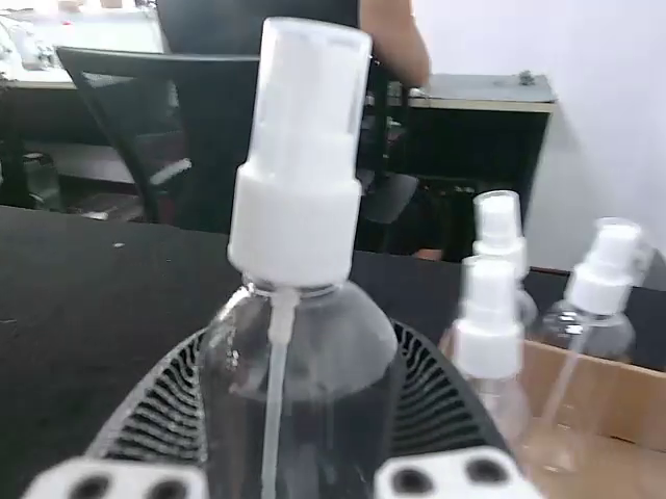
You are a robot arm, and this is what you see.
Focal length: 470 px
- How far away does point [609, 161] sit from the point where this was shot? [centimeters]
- 134.5 cm
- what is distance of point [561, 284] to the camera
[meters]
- 0.413 m
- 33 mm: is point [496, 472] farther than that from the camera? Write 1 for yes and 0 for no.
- 1
